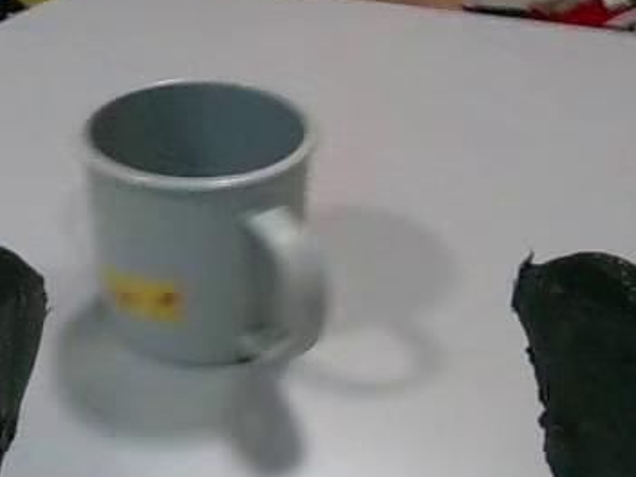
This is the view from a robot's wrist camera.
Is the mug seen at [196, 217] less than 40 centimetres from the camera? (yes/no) yes
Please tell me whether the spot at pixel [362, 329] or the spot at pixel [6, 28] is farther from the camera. the spot at pixel [6, 28]
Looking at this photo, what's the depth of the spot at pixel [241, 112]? 27.4 centimetres
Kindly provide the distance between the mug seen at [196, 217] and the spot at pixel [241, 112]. 6.9 centimetres
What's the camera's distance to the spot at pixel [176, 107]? 27.6 centimetres
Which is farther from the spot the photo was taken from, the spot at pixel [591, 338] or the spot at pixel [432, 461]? the spot at pixel [432, 461]
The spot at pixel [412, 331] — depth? 28.6 centimetres
